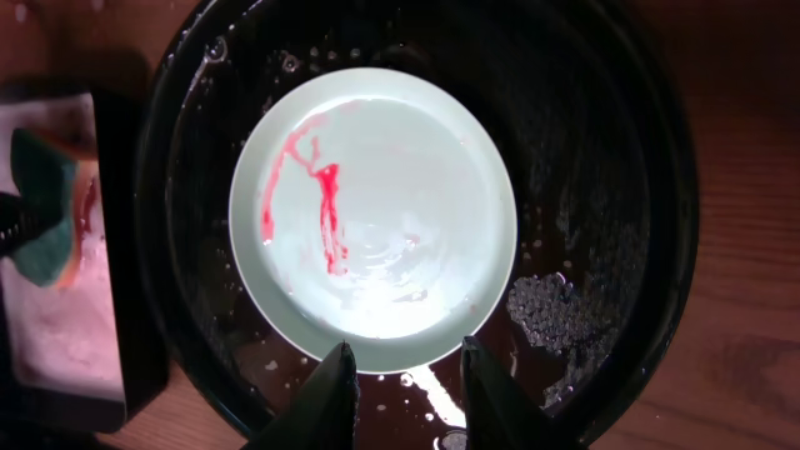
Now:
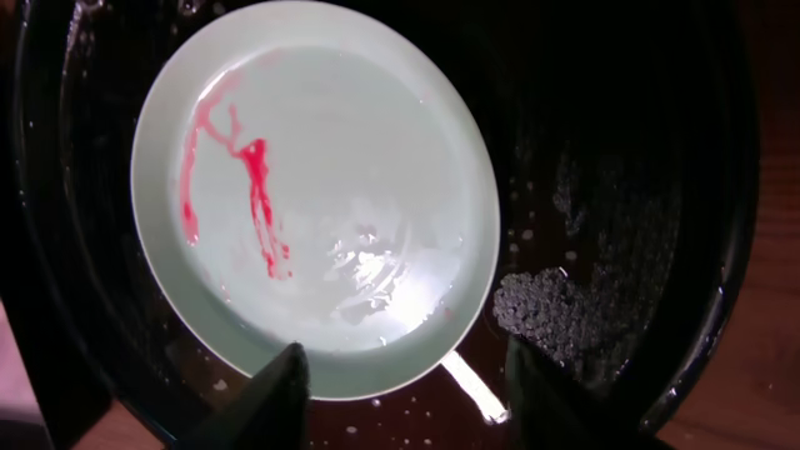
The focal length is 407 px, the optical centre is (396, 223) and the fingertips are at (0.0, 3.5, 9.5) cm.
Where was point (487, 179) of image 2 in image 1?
[508, 203]
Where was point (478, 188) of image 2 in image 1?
[500, 210]
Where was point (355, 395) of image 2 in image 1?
[390, 370]
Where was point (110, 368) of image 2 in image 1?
[181, 347]
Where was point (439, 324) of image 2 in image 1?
[463, 316]
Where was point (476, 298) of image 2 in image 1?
[494, 296]
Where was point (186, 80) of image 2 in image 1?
[283, 118]
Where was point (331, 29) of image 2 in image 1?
[398, 88]
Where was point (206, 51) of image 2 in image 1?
[303, 98]
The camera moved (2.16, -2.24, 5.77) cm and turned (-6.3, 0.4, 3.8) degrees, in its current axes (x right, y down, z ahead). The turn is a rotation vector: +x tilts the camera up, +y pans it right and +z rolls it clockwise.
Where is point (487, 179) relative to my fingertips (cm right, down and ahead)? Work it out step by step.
Same point in image 1: (508, 203)
Lens distortion: small
Corrected for the turn = (508, 203) rotated by (6.3, -0.4, -3.8) degrees = (503, 150)
Disparity in y = 150 - 179 = -29 px
Pixels from centre = 150 - 223 = -73 px
Depth = (focal length * move down - pixels from centre * move ahead) / disparity = (407 * (-2.24) - (-73) * 5.77) / (-29) = (-911.68 - (-421.21)) / (-29) = -490.47 / (-29) = 16.9 cm
Right of the camera = (x - centre x) * depth / focal length = (487 - 396) * 16.9 / 407 = 3.8 cm
Down from the camera = (y - centre y) * depth / focal length = (179 - 223) * 16.9 / 407 = -1.8 cm
From the fingertips = (right, down, depth) - fingertips = (3.8, -1.8, 16.9) - (0.0, 3.5, 9.5) = (3.8, -5.3, 7.4) cm
Between the fingers? no
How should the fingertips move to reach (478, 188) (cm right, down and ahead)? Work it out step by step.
Same point in image 1: (500, 210)
Lens distortion: small
Corrected for the turn = (500, 210) rotated by (6.3, -0.4, -3.8) degrees = (495, 158)
Disparity in y = 158 - 188 = -30 px
Pixels from centre = 158 - 223 = -65 px
Depth = (focal length * move down - pixels from centre * move ahead) / disparity = (407 * (-2.24) - (-65) * 5.77) / (-30) = (-911.68 - (-375.05)) / (-30) = -536.63 / (-30) = 17.9 cm
Right of the camera = (x - centre x) * depth / focal length = (478 - 396) * 17.9 / 407 = 3.6 cm
Down from the camera = (y - centre y) * depth / focal length = (188 - 223) * 17.9 / 407 = -1.5 cm
From the fingertips = (right, down, depth) - fingertips = (3.6, -1.5, 17.9) - (0.0, 3.5, 9.5) = (3.6, -5.0, 8.4) cm
Between the fingers? no
